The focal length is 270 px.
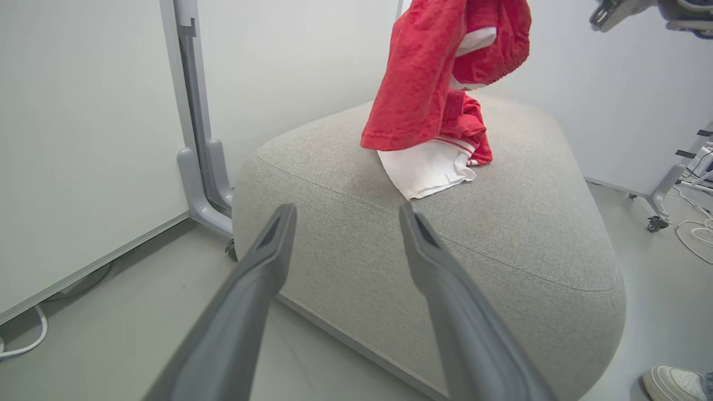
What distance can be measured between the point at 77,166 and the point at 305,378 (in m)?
0.53

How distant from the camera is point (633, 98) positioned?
100.0 centimetres

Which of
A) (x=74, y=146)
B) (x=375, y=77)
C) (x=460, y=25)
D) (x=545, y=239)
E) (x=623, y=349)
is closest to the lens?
(x=460, y=25)

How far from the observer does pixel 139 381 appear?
1.390ft

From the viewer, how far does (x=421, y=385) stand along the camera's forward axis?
1.355ft

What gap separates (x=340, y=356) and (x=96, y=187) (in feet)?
1.79

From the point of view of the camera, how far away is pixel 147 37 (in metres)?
0.47

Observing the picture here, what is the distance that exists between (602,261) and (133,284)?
32.03 inches

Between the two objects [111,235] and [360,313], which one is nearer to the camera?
[360,313]

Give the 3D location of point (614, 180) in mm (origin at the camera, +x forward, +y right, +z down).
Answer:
(1174, 1149, -52)

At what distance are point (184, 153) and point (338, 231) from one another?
472mm

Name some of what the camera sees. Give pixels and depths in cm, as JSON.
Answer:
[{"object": "light-grey sofa cushion", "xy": [520, 230], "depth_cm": 30.4}, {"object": "white panel", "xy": [429, 166], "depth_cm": 37.0}]

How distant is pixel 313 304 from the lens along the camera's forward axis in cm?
42.8

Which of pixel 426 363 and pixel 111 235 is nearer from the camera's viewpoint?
pixel 426 363

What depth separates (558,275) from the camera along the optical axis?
271 millimetres

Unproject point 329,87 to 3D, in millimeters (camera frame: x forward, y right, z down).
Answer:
(1039, -105, -402)

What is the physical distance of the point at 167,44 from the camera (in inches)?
19.82

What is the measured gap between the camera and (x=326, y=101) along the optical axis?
3.461ft
